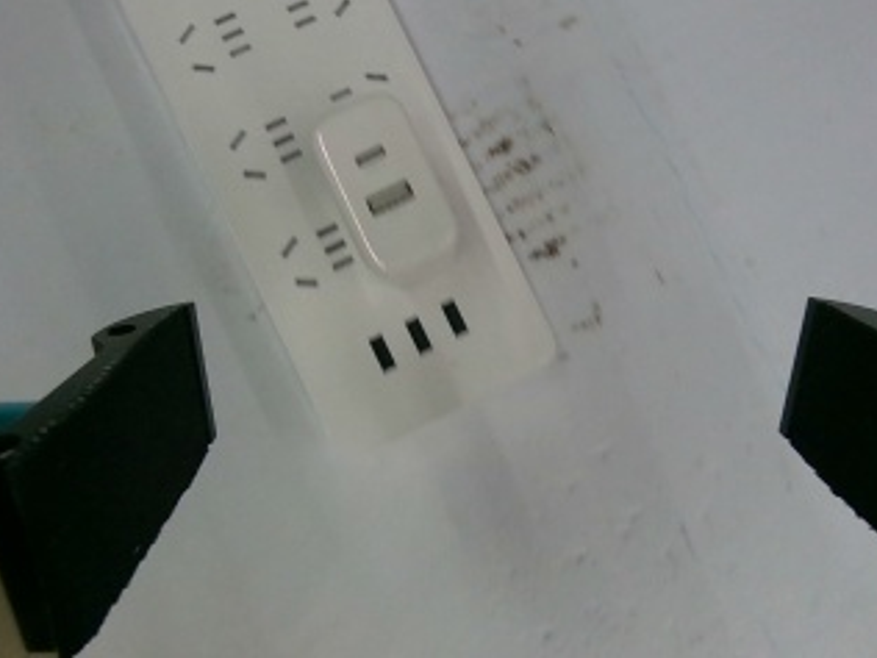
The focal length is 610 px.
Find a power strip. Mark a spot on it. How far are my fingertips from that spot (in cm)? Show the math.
Where the fingertips would meet: pixel (482, 359), depth ≈ 11.2 cm
Power strip: pixel (409, 320), depth ≈ 21.0 cm
Ahead = object depth - fingertip depth = 21.0 - 11.2 = 9.8 cm
Right of the fingertips ≈ -1.8 cm
Down from the fingertips ≈ -0.8 cm
Distance = √(ahead² + right² + down²) = √(9.8² + (-1.8)² + (-0.8)²) = 10.0 cm
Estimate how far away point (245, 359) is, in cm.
23.4
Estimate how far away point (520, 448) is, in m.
0.239
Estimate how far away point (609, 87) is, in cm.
24.8
